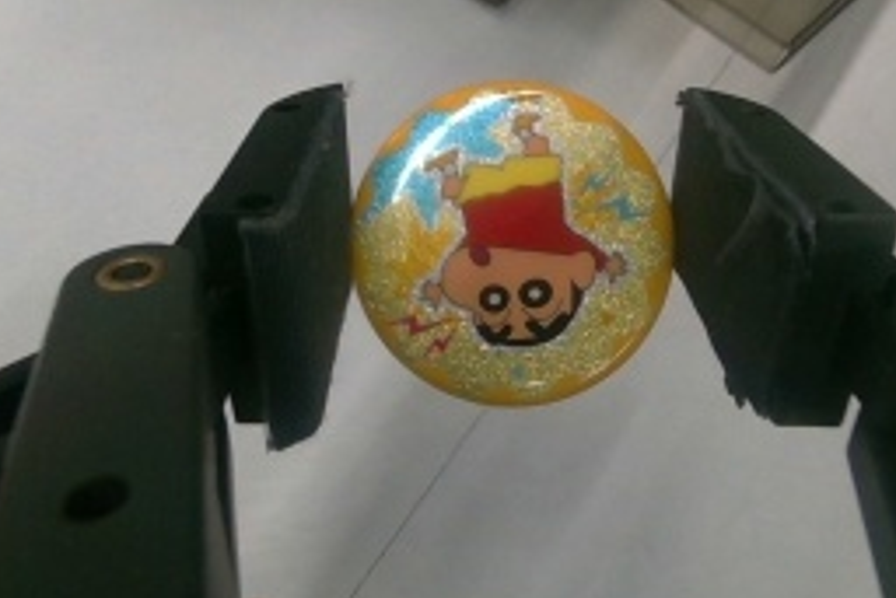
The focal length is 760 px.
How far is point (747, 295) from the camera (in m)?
0.082
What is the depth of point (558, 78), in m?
0.190
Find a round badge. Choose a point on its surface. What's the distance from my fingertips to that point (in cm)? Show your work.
Where the fingertips would meet: at (495, 187), depth ≈ 10.8 cm
Round badge: at (509, 208), depth ≈ 9.2 cm
Forward = object depth - fingertip depth = 9.2 - 10.8 = -1.6 cm
Right of the fingertips ≈ 0.1 cm
Down from the fingertips ≈ 0.3 cm
Straight-line distance = sqrt(forward^2 + right^2 + down^2) = sqrt((-1.6)^2 + 0.1^2 + 0.3^2) = 1.6 cm
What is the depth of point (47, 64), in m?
0.182
